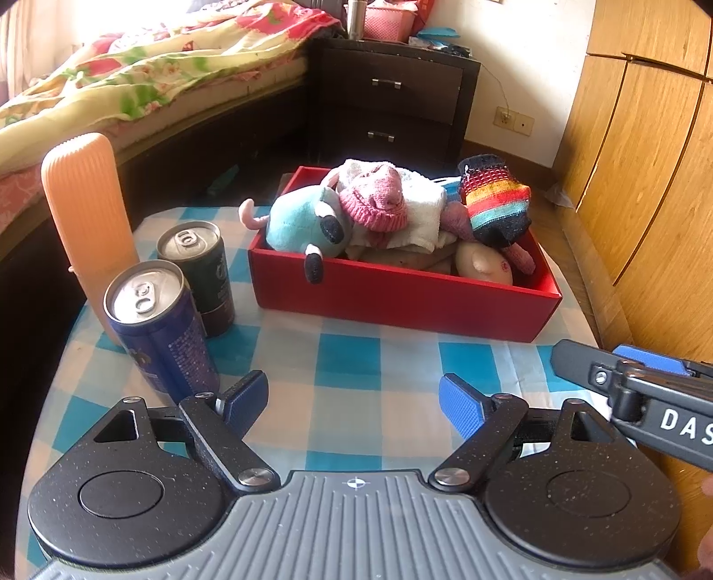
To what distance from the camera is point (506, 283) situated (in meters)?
0.290

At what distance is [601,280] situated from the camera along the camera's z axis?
0.705m

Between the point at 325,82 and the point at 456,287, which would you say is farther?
the point at 325,82

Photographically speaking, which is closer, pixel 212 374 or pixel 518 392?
pixel 212 374

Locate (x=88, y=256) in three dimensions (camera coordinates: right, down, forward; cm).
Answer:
(-18.8, -3.2, 17.8)

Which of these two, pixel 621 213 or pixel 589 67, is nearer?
pixel 621 213

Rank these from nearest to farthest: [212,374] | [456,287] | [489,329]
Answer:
[212,374], [456,287], [489,329]

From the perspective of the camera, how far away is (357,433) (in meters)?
0.234

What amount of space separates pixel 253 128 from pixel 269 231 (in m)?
0.662

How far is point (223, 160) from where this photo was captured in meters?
0.705

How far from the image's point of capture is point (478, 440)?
0.074 metres

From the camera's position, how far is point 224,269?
0.250m

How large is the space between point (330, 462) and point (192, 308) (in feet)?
0.455

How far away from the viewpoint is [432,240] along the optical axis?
28.0 cm

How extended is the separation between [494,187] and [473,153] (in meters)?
1.218

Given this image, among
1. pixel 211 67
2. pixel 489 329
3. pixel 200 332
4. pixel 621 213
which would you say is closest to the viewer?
pixel 200 332

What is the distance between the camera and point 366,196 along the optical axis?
25.4cm

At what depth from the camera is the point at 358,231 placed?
29.6 centimetres

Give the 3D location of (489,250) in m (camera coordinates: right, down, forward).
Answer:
(0.124, -0.048, 0.288)

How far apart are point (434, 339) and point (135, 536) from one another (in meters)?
0.290

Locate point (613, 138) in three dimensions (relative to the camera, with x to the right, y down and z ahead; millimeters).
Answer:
(757, -480, 666)

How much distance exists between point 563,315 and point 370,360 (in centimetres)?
24.1

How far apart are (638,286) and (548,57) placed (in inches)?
39.80
